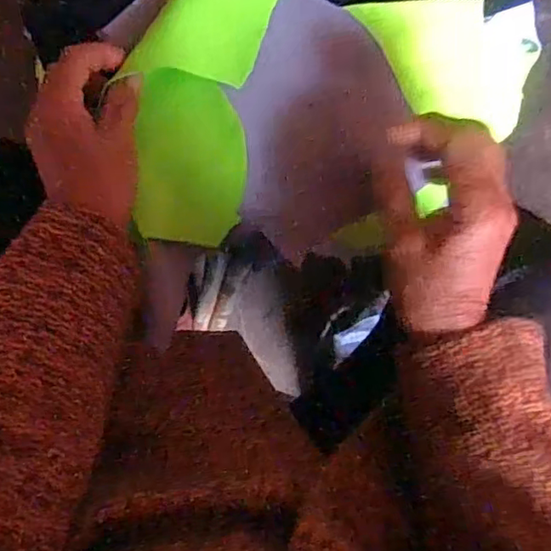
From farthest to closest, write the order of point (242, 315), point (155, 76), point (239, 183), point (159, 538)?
point (242, 315), point (239, 183), point (155, 76), point (159, 538)

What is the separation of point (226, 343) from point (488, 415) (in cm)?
21.0

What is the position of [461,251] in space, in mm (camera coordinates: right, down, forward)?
(93, -12, 312)

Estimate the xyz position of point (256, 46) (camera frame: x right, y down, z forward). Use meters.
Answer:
(-0.014, -0.145, 0.383)

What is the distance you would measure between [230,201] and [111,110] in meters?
0.102

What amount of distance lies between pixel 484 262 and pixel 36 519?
10.42 inches

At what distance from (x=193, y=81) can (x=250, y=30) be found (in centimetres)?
4.7

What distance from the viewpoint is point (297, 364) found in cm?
83.9

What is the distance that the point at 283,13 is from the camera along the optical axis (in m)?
0.397

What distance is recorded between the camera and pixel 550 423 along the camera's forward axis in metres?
0.342

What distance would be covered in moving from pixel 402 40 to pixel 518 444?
0.874 ft

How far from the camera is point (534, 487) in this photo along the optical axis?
0.317 metres

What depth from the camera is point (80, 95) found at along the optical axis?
1.159 ft

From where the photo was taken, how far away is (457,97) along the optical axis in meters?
0.427

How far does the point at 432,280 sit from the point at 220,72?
0.189 metres

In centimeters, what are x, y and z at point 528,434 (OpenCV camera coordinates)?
(13.3, 8.6, 32.2)

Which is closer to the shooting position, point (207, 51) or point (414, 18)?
point (207, 51)

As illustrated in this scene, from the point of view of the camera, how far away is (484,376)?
0.322 m

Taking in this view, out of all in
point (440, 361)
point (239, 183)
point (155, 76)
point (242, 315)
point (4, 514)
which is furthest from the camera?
point (242, 315)

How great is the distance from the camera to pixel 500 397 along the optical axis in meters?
0.322

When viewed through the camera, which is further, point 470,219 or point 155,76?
point 155,76

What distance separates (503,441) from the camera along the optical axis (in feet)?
1.042

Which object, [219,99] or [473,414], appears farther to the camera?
[219,99]
